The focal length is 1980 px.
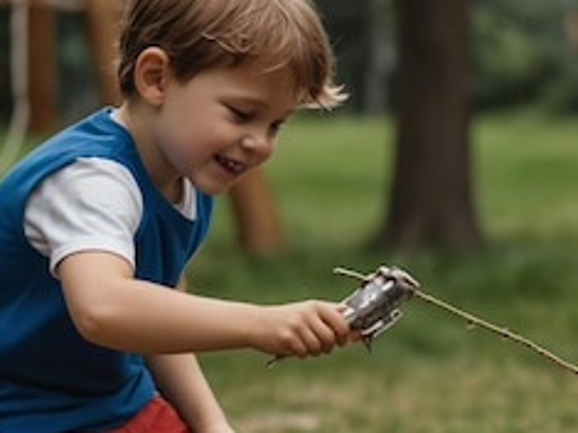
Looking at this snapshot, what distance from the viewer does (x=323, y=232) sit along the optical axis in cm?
1219

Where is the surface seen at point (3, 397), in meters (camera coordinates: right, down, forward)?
(-0.44, 0.28, 3.09)

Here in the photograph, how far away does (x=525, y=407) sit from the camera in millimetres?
6893

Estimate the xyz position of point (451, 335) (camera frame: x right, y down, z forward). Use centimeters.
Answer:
(69, 51, 845)

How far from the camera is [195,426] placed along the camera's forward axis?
3263 mm

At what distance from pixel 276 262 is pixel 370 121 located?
1493 cm

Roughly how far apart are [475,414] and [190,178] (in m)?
3.90

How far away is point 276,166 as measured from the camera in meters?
17.5

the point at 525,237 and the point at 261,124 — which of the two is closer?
the point at 261,124

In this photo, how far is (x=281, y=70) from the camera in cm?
296

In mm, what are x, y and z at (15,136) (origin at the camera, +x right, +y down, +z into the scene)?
(-1504, -442, 11099)

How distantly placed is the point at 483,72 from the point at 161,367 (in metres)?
27.0

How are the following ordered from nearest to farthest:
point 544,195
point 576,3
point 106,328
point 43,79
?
1. point 106,328
2. point 43,79
3. point 544,195
4. point 576,3

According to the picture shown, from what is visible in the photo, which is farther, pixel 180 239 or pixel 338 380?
pixel 338 380

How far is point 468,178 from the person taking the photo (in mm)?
11043

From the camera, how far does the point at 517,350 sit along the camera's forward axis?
8208 mm

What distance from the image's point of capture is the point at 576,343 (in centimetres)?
816

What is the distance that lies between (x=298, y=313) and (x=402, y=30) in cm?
840

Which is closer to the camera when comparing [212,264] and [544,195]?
[212,264]

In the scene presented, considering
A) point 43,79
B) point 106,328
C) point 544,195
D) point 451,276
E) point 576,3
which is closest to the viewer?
point 106,328

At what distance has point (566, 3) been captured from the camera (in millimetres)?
29487

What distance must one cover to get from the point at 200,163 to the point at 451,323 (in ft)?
19.4

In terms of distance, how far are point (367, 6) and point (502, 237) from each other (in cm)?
1613
